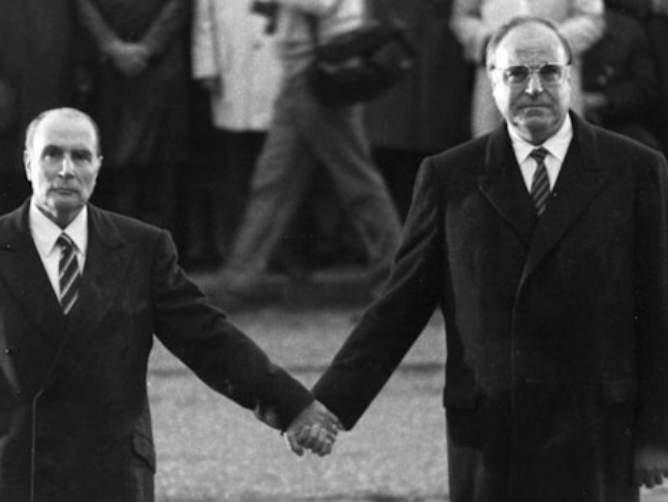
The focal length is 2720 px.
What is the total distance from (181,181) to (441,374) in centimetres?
268

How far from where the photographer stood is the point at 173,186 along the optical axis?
44.8 ft

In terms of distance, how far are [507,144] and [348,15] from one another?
18.4 feet

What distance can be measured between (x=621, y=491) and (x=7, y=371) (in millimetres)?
1601

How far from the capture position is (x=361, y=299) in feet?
43.6

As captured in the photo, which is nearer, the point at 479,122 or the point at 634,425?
the point at 634,425

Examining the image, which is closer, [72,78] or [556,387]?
[556,387]

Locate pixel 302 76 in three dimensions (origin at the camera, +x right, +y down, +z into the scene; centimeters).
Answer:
(-15, -81, 1271)

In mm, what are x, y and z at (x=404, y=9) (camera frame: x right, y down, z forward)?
(351, -1205, 13557)

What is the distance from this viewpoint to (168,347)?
23.6ft

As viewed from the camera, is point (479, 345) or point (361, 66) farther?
point (361, 66)

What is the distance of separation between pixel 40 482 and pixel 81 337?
15.0 inches

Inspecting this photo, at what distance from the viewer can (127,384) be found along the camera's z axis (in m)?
6.89

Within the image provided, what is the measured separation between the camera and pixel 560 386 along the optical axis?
6933 mm

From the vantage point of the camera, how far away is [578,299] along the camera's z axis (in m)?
6.89

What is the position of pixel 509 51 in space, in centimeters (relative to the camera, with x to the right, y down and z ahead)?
(45, -51, 699)

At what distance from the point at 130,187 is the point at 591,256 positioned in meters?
6.88

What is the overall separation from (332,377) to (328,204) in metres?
6.34

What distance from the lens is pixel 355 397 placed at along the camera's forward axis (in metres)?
7.30

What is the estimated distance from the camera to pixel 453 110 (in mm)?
13769

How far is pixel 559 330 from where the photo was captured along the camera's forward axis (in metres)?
6.91
